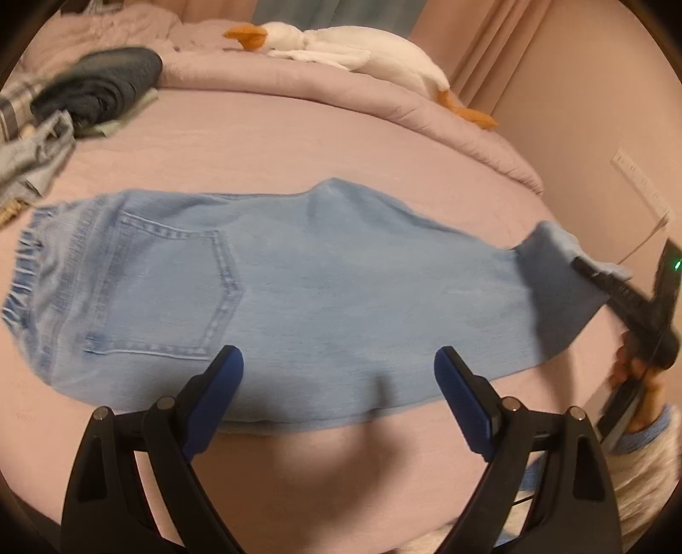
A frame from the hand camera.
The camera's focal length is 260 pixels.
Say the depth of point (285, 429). 4.7 inches
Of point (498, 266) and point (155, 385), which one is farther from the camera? Point (498, 266)
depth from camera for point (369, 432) 5.3 inches
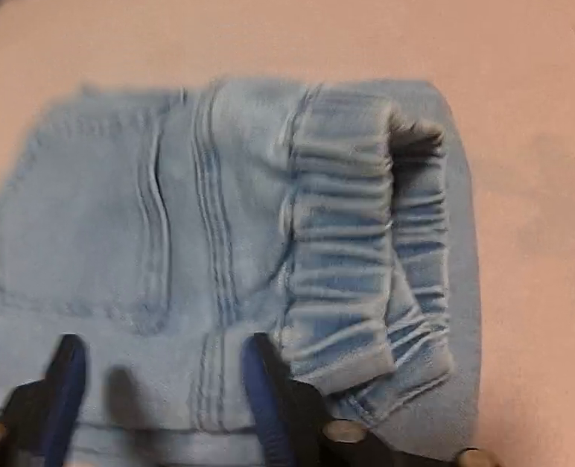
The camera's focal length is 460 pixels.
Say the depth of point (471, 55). 9.6 inches
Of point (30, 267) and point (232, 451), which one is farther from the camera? Point (30, 267)
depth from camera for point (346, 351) 4.8 inches
